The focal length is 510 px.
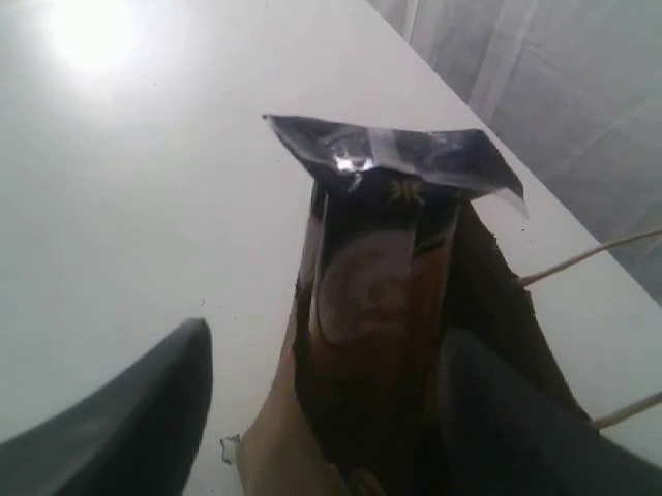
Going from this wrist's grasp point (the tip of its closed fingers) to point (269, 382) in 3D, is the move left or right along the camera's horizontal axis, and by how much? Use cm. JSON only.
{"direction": "left", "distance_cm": 5.4}

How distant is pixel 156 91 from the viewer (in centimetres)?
68.1

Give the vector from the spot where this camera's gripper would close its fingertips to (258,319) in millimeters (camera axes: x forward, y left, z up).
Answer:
(375, 69, -59)

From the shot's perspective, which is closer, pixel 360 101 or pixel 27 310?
pixel 27 310

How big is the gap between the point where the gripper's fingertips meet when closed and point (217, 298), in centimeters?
40.3

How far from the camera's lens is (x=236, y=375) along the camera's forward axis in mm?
461

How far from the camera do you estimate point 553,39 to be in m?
0.709

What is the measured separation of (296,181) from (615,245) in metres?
0.458

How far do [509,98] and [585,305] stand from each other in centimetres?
39.6

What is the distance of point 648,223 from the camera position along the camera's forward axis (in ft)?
2.163

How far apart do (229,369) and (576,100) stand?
1.891 feet

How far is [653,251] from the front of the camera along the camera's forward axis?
66.4cm

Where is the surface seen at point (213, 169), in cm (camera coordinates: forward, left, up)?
(60.6, 13.8, 6.7)

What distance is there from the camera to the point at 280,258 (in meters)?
0.540

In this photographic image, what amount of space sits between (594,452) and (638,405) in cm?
49.9

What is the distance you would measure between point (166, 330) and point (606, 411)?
0.416m

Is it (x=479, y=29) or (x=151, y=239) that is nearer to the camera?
(x=151, y=239)

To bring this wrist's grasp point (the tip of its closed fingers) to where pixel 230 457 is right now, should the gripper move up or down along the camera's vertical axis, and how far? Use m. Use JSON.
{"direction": "down", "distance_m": 0.158}

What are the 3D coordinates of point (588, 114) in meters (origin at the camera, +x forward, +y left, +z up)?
(0.694, -0.348, 0.151)

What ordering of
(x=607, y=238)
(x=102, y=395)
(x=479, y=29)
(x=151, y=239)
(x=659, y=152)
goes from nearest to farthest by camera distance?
(x=102, y=395) → (x=151, y=239) → (x=659, y=152) → (x=607, y=238) → (x=479, y=29)

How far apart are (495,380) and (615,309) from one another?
0.530 metres

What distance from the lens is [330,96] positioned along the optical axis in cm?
71.1

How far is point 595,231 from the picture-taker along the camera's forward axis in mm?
736

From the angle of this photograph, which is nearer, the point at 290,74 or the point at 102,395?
the point at 102,395

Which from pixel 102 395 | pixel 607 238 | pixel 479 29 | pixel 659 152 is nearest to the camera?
pixel 102 395

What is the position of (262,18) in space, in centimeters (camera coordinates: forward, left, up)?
(81.2, 10.8, 33.0)

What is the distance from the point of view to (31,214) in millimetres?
542
